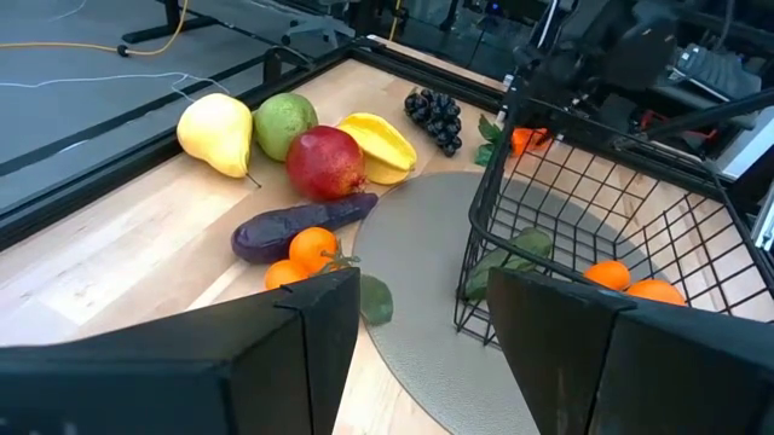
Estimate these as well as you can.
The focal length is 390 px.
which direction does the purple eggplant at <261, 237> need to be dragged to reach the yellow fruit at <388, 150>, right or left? right
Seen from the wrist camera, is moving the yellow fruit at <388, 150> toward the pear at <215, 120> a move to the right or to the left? left
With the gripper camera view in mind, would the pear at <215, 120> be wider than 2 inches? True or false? true
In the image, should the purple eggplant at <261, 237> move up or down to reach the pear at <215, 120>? up
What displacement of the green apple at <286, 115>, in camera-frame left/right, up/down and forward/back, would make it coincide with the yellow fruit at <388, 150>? right: 4.7 inches; down: 1.4 inches; forward: 1.3 inches
